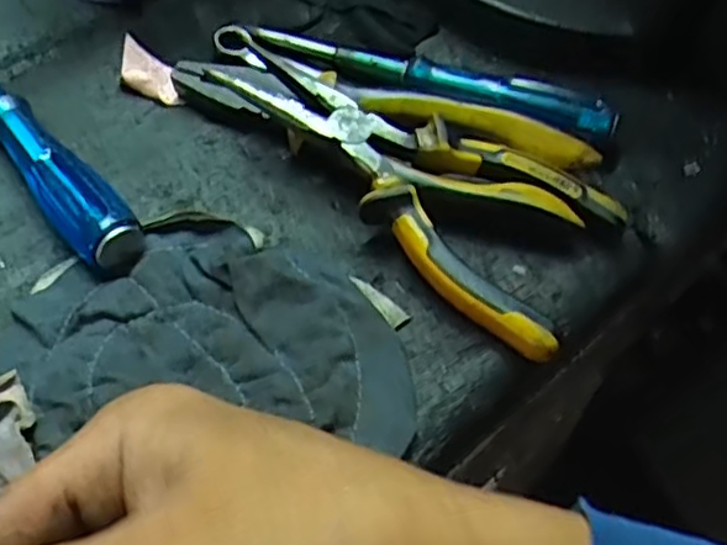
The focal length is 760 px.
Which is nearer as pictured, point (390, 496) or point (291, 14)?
point (390, 496)

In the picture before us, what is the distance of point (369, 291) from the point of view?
0.318 metres

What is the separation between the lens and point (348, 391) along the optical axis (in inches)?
11.35

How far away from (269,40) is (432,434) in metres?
0.225

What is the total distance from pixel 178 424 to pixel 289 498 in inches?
1.35

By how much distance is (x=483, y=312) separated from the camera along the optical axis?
30.0 centimetres

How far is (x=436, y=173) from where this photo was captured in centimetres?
34.3

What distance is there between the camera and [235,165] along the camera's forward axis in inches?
14.11

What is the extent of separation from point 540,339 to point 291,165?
145mm

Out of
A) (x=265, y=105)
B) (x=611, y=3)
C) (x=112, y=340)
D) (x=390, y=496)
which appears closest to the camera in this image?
(x=390, y=496)

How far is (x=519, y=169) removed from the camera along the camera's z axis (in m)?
0.333

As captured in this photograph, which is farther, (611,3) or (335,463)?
(611,3)

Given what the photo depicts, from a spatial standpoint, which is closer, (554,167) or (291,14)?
(554,167)

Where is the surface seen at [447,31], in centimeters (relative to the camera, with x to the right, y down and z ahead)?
(4.7, -13.4, 42.2)

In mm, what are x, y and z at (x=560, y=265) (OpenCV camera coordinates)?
(87, -3, 335)

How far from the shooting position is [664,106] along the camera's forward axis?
392 mm

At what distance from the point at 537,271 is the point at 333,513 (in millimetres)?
203

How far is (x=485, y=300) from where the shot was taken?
30.0 cm

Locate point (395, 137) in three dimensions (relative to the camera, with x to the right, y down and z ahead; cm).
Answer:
(1.4, -5.9, 33.4)

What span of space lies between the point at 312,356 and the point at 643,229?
0.552 feet

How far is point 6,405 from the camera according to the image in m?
0.267

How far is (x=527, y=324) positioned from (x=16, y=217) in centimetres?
22.5

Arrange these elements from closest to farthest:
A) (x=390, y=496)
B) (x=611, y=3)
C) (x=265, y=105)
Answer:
(x=390, y=496)
(x=265, y=105)
(x=611, y=3)
